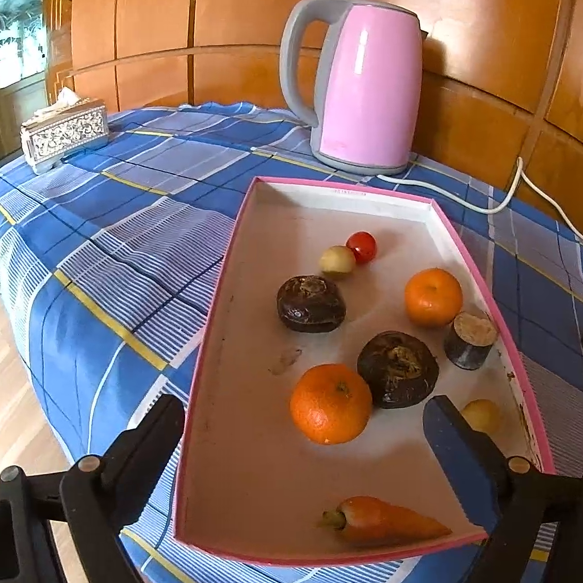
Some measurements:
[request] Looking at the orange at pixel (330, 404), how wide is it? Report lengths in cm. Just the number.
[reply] 3.9
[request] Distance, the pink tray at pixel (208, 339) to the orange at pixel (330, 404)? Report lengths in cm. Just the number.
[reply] 7.3
